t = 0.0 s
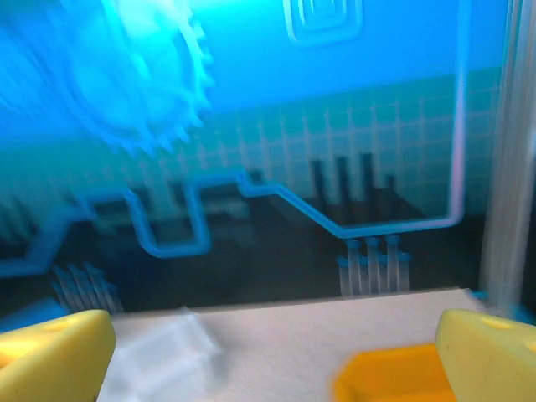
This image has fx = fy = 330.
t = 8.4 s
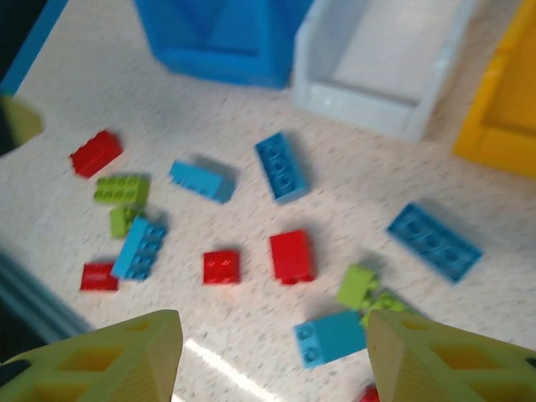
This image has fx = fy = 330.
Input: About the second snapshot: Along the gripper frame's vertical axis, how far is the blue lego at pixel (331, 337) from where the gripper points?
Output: down: 129mm
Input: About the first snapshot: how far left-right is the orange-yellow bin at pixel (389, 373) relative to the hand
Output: right: 163mm
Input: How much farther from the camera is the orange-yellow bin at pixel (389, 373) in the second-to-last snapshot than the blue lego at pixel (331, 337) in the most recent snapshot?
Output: 198mm
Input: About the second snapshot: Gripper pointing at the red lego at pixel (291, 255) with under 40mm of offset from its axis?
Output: nope
